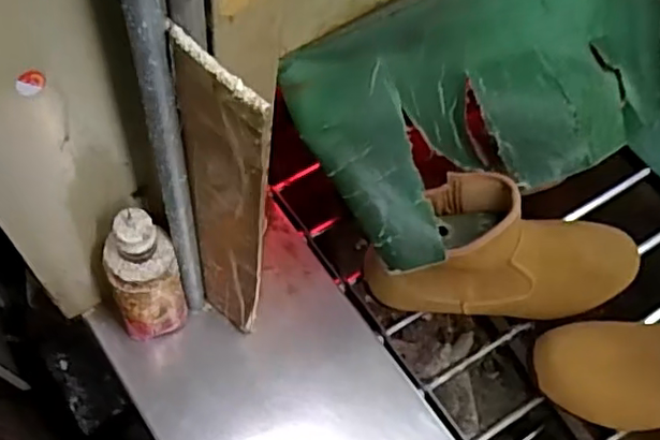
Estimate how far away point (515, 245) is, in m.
0.58
